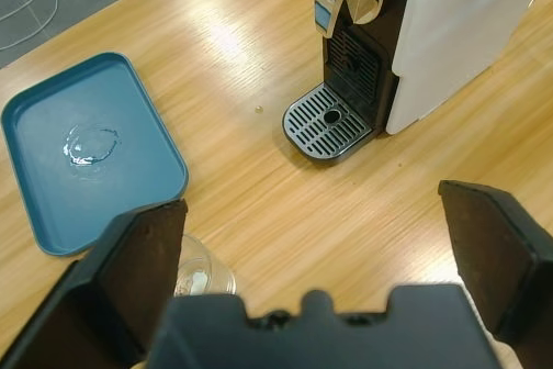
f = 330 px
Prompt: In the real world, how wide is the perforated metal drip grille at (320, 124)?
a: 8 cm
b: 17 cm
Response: a

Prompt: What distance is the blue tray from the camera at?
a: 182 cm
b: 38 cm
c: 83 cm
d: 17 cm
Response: b

